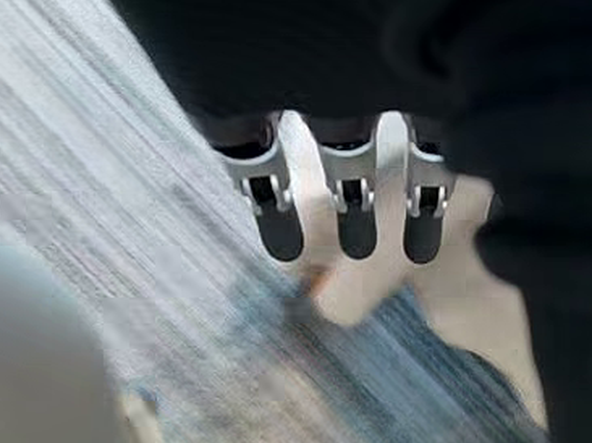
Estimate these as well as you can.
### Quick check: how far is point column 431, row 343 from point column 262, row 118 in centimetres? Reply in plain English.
Measured point to point, point column 431, row 343 and point column 262, row 118 are 51.2 cm apart.

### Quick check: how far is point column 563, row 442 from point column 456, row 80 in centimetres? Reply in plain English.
Measured point to point, point column 563, row 442 and point column 456, row 80 are 5.6 cm apart.

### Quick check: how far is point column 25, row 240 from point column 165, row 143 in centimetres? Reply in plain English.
Measured point to point, point column 25, row 240 and point column 165, row 143 are 18.3 cm apart.

